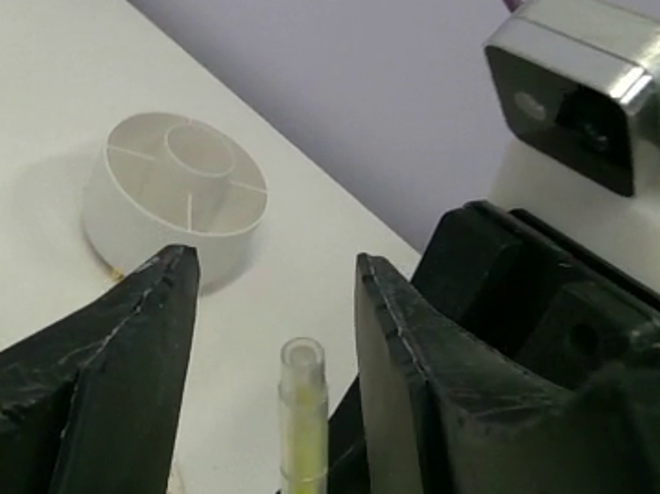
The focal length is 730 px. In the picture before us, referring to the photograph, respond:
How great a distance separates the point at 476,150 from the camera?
824 mm

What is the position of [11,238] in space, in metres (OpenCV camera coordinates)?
(-0.262, -0.007, 0.585)

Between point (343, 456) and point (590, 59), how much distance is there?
0.11 meters

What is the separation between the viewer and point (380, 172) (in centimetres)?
89.2

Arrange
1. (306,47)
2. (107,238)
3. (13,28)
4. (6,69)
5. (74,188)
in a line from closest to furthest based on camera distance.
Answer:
(107,238) < (74,188) < (6,69) < (13,28) < (306,47)

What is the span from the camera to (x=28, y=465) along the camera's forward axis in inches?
2.46

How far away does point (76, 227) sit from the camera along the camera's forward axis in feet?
2.06

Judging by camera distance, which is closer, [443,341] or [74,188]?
[443,341]

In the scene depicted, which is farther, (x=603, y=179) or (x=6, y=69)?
(x=6, y=69)

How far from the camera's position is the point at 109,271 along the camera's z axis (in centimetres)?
61.5

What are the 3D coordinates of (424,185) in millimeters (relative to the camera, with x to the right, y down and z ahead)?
(113, -75, 871)

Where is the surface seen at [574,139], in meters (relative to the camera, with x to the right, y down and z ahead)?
(0.058, -0.026, 0.174)

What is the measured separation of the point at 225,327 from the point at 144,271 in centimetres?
51.9

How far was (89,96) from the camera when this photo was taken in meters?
0.75

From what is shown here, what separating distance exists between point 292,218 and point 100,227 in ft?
0.82

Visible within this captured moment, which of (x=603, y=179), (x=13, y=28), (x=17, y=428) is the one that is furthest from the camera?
(x=13, y=28)

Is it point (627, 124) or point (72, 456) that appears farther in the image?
point (627, 124)

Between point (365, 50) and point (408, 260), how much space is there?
0.820 ft

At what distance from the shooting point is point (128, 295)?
0.373 ft

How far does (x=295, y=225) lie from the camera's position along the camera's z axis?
78.3cm

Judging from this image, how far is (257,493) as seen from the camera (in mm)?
550

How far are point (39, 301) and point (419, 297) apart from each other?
20.07 inches

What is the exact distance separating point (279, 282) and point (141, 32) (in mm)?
401
